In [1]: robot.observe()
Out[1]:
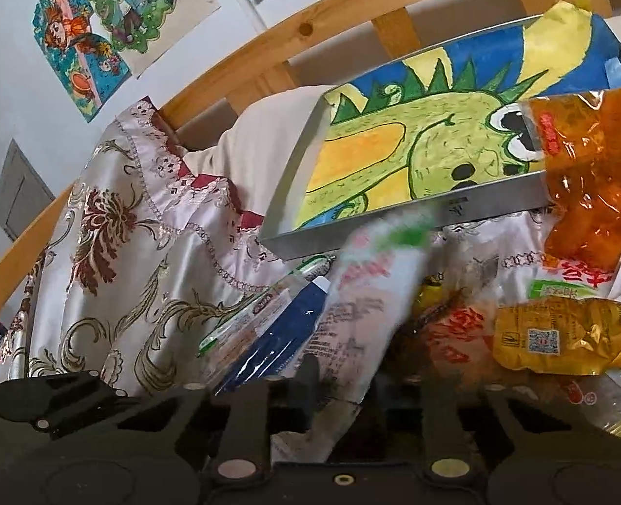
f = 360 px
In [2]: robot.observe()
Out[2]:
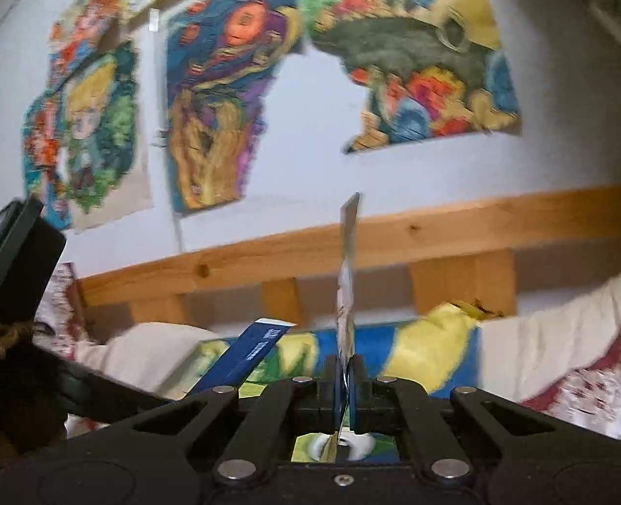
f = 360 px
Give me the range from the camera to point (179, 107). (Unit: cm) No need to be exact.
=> 54
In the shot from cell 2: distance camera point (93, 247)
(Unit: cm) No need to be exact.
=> 65
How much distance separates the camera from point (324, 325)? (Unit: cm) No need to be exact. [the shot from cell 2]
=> 44
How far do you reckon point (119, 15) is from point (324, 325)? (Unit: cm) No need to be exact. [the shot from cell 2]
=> 72
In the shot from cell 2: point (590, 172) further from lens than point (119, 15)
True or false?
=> False.
